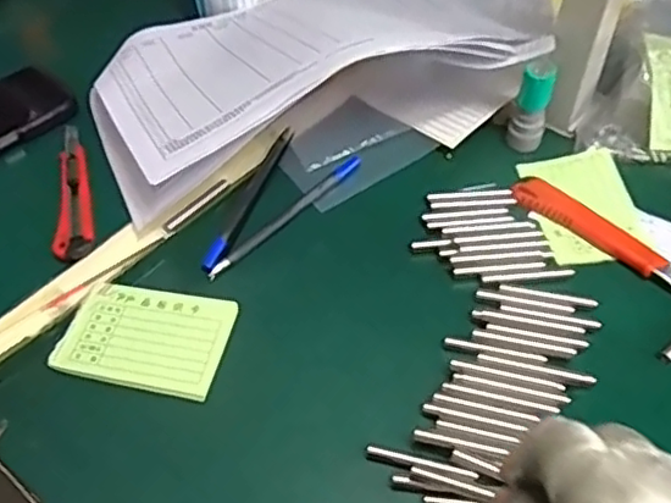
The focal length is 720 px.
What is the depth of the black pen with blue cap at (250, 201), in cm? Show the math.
Edges: (288, 130), (206, 273)
True size parallel to the image plane: about 11.5 cm
Apparent size = sqrt((288 - 206)^2 + (273 - 130)^2) = 165 px
Distance from the camera = focal length * true size / apparent size = 720 * 11.5 / 165 = 50.2 cm
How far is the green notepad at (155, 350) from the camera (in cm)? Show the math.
Edges: (68, 326), (222, 358)
True size parallel to the image plane: about 9.4 cm
Apparent size = sqrt((222 - 68)^2 + (358 - 326)^2) = 157 px
Distance from the camera = focal length * true size / apparent size = 720 * 9.4 / 157 = 43.1 cm
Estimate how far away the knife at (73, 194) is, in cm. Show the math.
Edges: (75, 127), (63, 262)
True size parallel to the image plane: about 9.6 cm
Apparent size = sqrt((75 - 63)^2 + (262 - 127)^2) = 136 px
Distance from the camera = focal length * true size / apparent size = 720 * 9.6 / 136 = 50.8 cm
